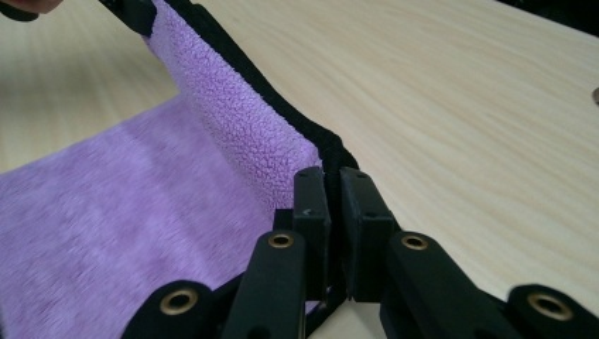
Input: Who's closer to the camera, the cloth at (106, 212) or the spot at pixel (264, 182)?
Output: The spot at pixel (264, 182)
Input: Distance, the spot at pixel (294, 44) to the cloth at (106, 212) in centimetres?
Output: Approx. 22.7 centimeters
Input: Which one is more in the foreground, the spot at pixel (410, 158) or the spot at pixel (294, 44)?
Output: The spot at pixel (410, 158)
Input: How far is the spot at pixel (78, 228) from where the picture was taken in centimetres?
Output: Approx. 18.1 centimeters
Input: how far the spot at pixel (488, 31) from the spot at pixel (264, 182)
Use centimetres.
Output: Approx. 31.6 centimeters
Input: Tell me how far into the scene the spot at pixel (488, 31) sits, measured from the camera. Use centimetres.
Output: Approx. 31.0 centimeters
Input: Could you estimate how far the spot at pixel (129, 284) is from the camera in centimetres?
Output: Approx. 16.0 centimeters
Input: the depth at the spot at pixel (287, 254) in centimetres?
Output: Approx. 6.5 centimeters
